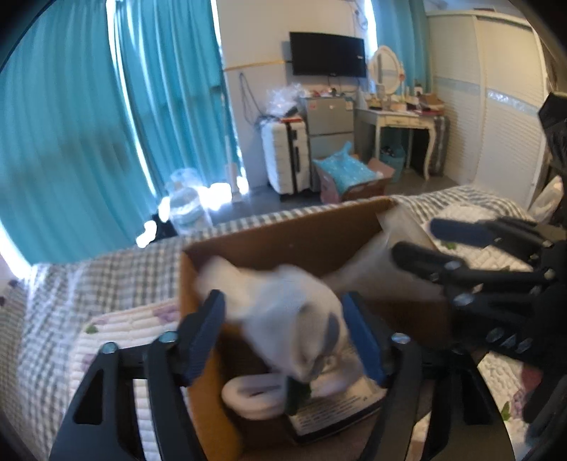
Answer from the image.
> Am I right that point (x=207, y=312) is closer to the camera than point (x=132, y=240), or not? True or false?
True.
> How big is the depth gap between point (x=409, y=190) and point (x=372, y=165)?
0.23 m.
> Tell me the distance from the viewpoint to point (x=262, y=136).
1.69 m.
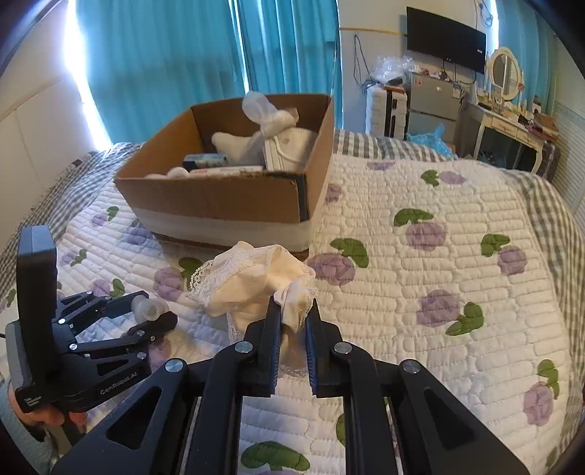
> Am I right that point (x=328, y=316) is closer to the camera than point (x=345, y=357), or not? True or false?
False.
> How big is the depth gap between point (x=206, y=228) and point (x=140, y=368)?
0.10 m.
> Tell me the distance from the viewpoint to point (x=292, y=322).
0.10 m.
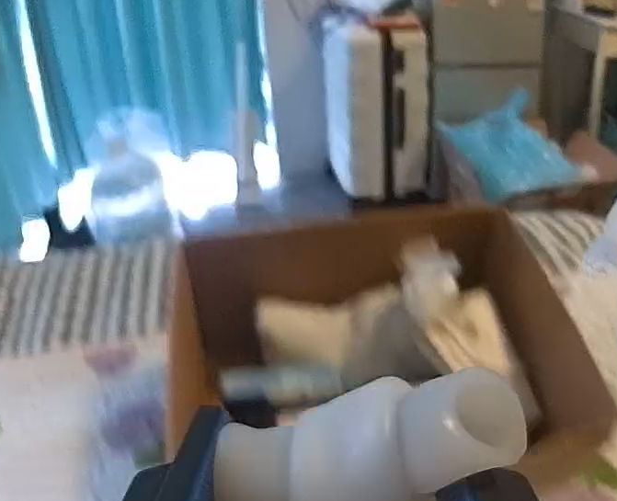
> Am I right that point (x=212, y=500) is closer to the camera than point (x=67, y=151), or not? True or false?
True.
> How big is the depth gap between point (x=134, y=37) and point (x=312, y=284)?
1.58 m.
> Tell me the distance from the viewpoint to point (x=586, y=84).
1.82 m.
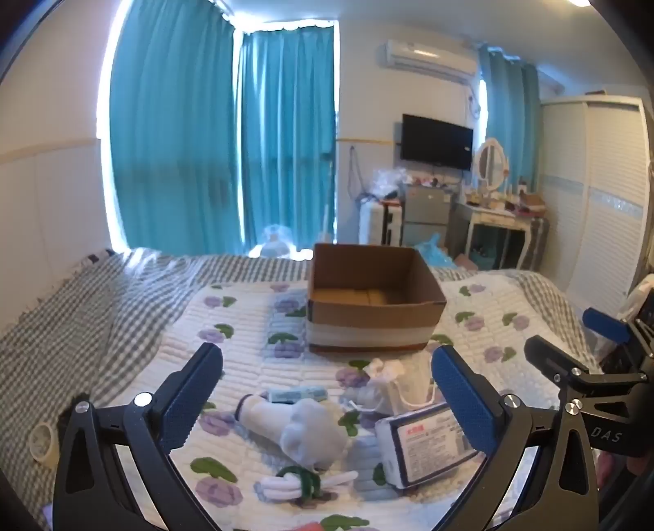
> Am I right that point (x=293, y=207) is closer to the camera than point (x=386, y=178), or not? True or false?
False.
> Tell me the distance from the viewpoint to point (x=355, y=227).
2.29 m.
